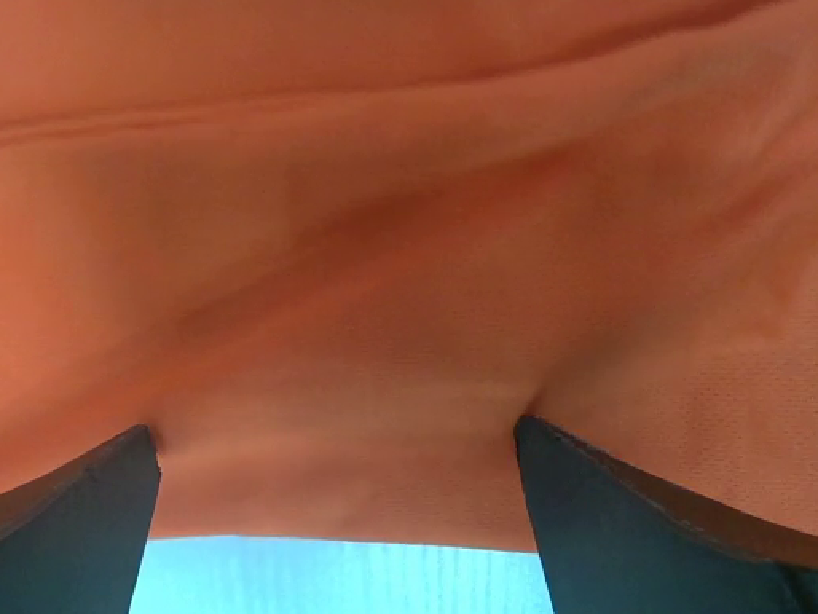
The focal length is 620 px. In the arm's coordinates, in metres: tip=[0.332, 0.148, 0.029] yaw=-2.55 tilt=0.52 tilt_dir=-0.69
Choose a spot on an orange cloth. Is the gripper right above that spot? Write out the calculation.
Orange cloth: pixel (318, 224)
Where the gripper would land: (342, 419)
Error right in the image ≈ -0.006 m
Error up in the image ≈ 0.048 m
Image right, in the arm's axes = (cos(yaw), sin(yaw)) = (cos(-2.55), sin(-2.55)) = (-0.830, -0.558)
Image up, in the arm's axes = (-sin(yaw), cos(yaw)) = (0.558, -0.830)
Move = error right · image right + error up · image up = -0.006 · (-0.830, -0.558) + 0.048 · (0.558, -0.830) = (0.032, -0.036) m
Goal = tip + move = (0.332, 0.148) + (0.032, -0.036) = (0.364, 0.112) m
Length of the move = √(0.032² + (-0.036)²) = 0.048 m
Lined up (within 0.02 m)? 0.048 ≥ 0.02, so no
